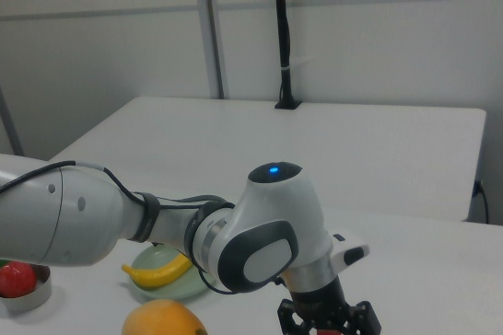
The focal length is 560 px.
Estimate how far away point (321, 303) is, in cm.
78.7
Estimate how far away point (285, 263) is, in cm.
70.3
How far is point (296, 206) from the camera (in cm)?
70.3
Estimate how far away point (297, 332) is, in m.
0.89
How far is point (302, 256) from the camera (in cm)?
74.0
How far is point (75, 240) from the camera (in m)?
0.56
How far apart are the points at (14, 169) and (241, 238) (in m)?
0.28
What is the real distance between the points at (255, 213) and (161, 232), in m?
0.14
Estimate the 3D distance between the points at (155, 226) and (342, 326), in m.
0.32
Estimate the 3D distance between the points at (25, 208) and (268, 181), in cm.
29.7
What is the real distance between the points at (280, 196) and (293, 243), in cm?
6.4
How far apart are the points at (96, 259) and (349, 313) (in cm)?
40.3
